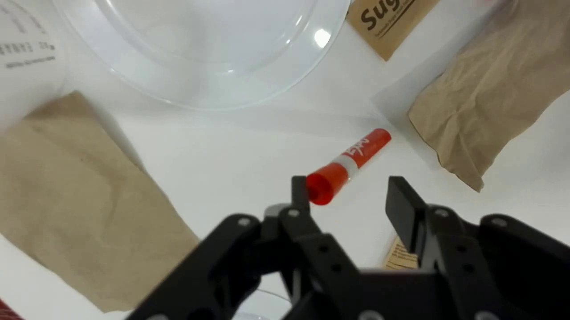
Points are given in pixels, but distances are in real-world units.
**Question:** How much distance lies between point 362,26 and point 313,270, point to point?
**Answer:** About 0.195 m, straight-line.

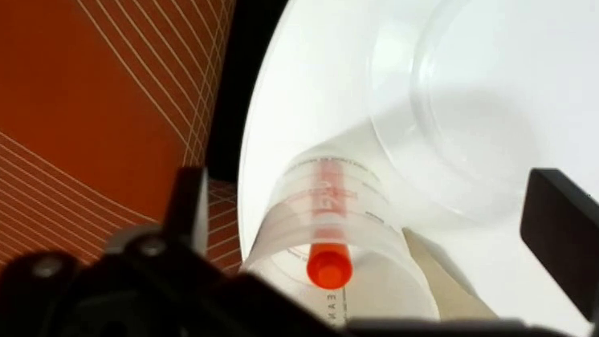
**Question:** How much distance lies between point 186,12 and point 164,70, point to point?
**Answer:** About 0.069 m, straight-line.

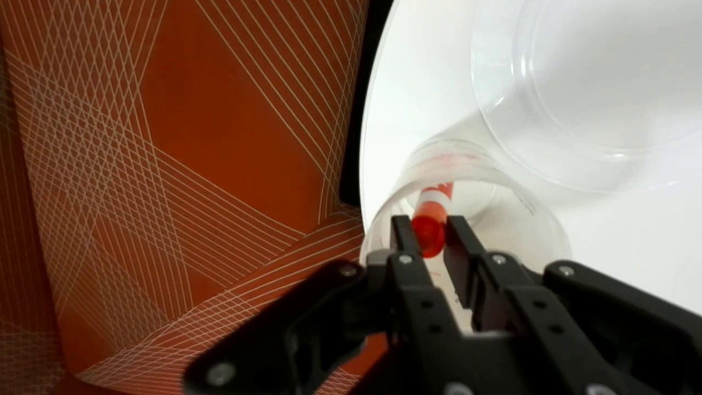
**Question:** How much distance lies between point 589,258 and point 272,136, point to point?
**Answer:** About 0.433 m, straight-line.

